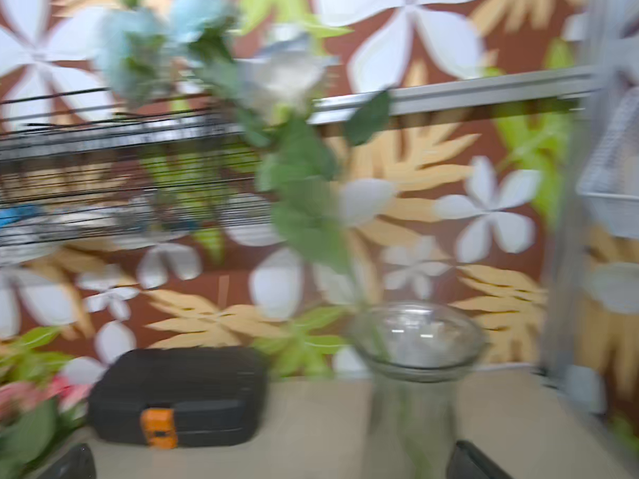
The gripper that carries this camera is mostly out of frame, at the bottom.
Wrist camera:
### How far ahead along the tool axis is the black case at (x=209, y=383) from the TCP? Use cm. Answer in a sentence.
That'd be 30.0 centimeters.

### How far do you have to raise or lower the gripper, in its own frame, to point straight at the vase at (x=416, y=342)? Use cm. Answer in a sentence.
You'd move 8.1 centimeters down.

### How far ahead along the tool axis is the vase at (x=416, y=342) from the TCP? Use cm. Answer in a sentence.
That'd be 15.0 centimeters.

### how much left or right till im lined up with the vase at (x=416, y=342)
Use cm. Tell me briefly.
10.8 centimeters right, more or less.

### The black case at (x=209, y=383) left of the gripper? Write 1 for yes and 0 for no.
1

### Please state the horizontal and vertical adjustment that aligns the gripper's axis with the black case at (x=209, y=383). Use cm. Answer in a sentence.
Go 8.3 centimeters left and 26.7 centimeters down.

